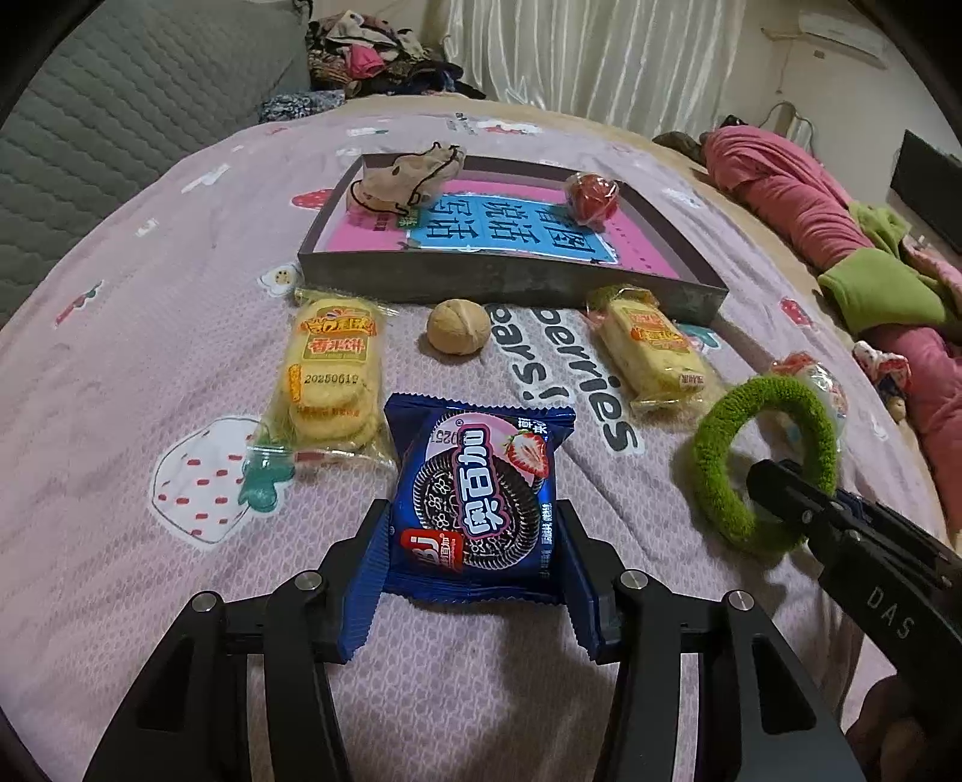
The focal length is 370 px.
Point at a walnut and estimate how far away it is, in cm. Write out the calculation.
Position in the image: (459, 328)
Endpoints: (426, 327), (490, 327)
Size in the image = 490 - 426 = 64 px
True size ≈ 3.3 cm
Distance from the camera = focal length × true size / size in the image = 370 × 3.3 / 64 = 19.1 cm
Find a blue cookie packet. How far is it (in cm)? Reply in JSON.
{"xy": [475, 482], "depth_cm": 11.4}
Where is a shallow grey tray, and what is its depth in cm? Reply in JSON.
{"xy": [511, 283], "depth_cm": 21.5}
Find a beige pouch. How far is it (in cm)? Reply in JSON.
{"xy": [403, 181], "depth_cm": 23.9}
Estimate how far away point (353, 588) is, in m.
0.075
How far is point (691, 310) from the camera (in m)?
0.238
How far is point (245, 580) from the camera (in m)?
0.101
